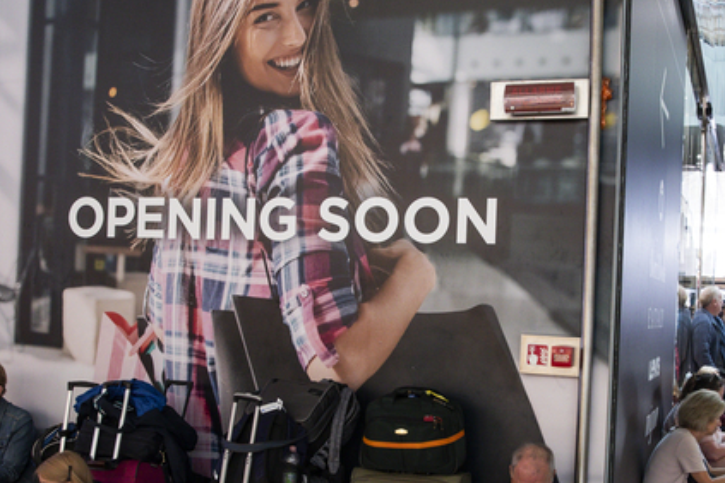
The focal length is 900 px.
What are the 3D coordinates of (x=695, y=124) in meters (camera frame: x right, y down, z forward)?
(2.71, -0.96, 7.23)

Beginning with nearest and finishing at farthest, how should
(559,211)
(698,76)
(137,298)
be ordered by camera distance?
(559,211)
(137,298)
(698,76)

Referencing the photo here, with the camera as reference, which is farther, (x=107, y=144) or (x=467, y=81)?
(x=107, y=144)

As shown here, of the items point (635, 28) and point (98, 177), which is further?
point (98, 177)

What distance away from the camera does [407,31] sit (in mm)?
4305

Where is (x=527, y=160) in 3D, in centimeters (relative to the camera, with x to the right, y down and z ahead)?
(73, -36, 398)

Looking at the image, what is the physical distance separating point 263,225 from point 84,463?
1.36 metres

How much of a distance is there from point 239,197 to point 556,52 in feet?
5.53

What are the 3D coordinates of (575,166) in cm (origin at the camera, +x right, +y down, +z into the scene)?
(93, -33, 390)

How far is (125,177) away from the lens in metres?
4.90

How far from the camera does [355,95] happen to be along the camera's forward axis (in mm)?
4382

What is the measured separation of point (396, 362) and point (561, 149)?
1.21m

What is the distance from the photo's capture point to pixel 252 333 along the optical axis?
4478 millimetres

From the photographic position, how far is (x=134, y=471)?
4.09 meters

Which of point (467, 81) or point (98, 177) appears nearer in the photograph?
point (467, 81)

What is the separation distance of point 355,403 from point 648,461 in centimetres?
188

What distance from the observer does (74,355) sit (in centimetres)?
501

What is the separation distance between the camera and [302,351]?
14.2 ft

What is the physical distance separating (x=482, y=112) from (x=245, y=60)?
4.19 feet

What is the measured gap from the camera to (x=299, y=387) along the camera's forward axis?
4.07m

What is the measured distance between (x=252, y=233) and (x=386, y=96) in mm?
934

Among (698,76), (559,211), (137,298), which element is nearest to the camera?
(559,211)

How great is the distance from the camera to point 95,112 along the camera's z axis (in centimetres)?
504
